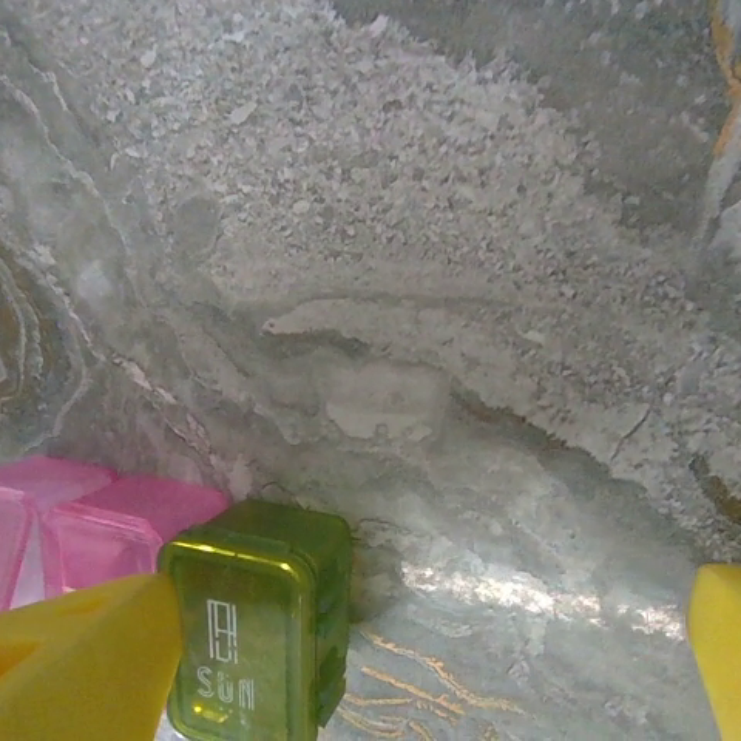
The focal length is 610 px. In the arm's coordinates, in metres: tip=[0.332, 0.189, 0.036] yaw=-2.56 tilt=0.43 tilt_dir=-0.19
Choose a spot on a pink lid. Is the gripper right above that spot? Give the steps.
Pink lid: at (102, 536)
Where the gripper would land: (468, 544)
Offset right in the image ≈ -0.064 m
Offset up in the image ≈ 0.003 m
Image right, in the arm's axes = (cos(yaw), sin(yaw)) = (cos(-2.56), sin(-2.56)) = (-0.836, -0.549)
Image up, in the arm's axes = (-sin(yaw), cos(yaw)) = (0.549, -0.836)
Move = offset right × image right + offset up × image up = -0.064 × (-0.836, -0.549) + 0.003 × (0.549, -0.836) = (0.055, 0.033) m
New position = tip + move = (0.332, 0.189) + (0.055, 0.033) = (0.387, 0.222) m
Distance to move = √(0.055² + 0.033²) = 0.064 m
Lined up (within 0.02 m)? 0.064 ≥ 0.02, so no
